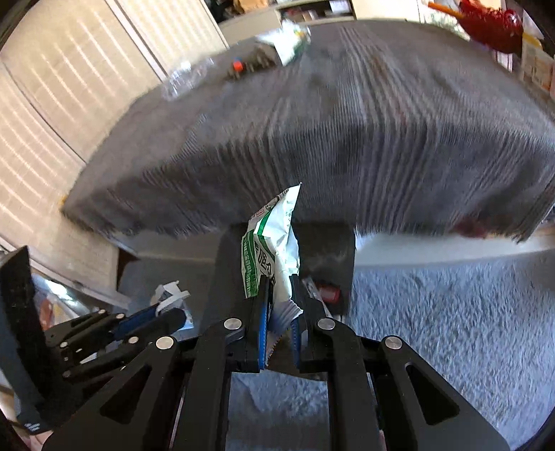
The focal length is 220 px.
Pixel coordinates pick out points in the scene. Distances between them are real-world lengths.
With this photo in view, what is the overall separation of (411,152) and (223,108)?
0.194m

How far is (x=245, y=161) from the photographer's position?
0.597 ft

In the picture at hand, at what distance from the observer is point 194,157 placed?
0.619 ft

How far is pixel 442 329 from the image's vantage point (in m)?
0.327

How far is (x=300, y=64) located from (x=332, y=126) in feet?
0.505

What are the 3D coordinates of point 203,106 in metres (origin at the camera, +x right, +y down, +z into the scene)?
(-0.095, -0.154, 0.242)

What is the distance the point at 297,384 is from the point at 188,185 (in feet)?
1.411

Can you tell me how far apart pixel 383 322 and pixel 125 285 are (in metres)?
0.836

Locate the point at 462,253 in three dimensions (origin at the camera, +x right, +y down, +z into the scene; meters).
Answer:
(0.387, 0.056, 0.337)

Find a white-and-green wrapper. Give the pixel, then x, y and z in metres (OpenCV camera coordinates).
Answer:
(273, 244), at (-0.002, 0.010, 0.112)

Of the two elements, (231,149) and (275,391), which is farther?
(275,391)

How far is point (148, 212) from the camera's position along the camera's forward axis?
29.6 centimetres

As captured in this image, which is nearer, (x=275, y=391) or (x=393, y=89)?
(x=393, y=89)

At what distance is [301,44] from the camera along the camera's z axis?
11.18 inches

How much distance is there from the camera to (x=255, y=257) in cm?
12.5

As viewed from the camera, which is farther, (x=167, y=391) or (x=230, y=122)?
(x=230, y=122)

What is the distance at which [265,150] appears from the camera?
16.8cm

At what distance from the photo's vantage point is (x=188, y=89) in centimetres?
30.8
